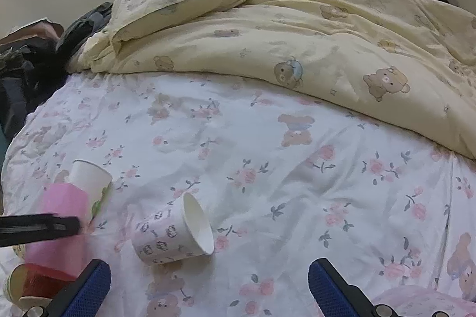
- Tell me the width of the small printed cup @ [178, 231] in the real world.
(A) 5.5 cm
(B) 2.1 cm
(C) 3.4 cm
(D) 1.3 cm
- (A) 5.5 cm
- how far the pink cup @ [61, 258] from the small printed cup @ [178, 231]
(A) 22.0 cm
(B) 12.6 cm
- (B) 12.6 cm
- So how long's the small printed cup @ [178, 231]?
(A) 17.2 cm
(B) 2.3 cm
(C) 8.7 cm
(D) 4.4 cm
- (C) 8.7 cm
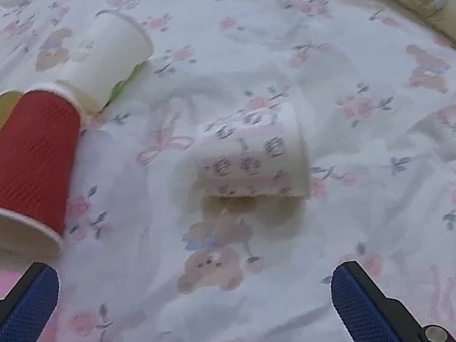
- how far the red cup @ [13, 204] from the small printed cup @ [251, 153]
(A) 28.4 cm
(B) 15.4 cm
(C) 8.4 cm
(D) 52.4 cm
- (B) 15.4 cm
